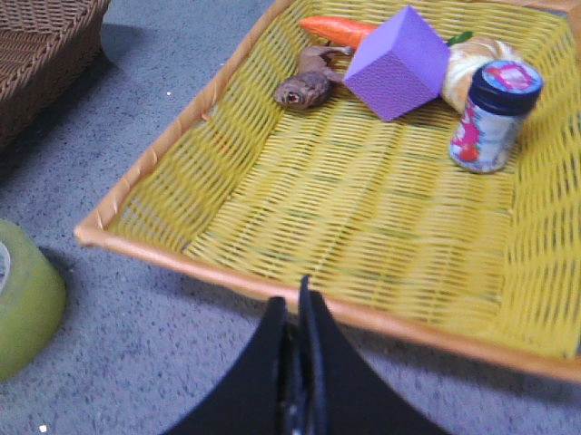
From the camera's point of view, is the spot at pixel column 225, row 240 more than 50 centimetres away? No
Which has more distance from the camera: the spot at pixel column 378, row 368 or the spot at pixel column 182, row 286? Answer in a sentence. In terms of distance to the camera, between the spot at pixel column 182, row 286 and the spot at pixel column 378, row 368 the larger belongs to the spot at pixel column 182, row 286.
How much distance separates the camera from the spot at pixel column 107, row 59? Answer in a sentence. The spot at pixel column 107, row 59 is at a depth of 53.2 centimetres.
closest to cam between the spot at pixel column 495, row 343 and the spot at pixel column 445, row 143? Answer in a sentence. Of the two, the spot at pixel column 495, row 343 and the spot at pixel column 445, row 143, the one nearest the camera is the spot at pixel column 495, row 343.
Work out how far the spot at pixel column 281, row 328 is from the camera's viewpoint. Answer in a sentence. Judging by eye, the spot at pixel column 281, row 328 is 9.3 centimetres from the camera.
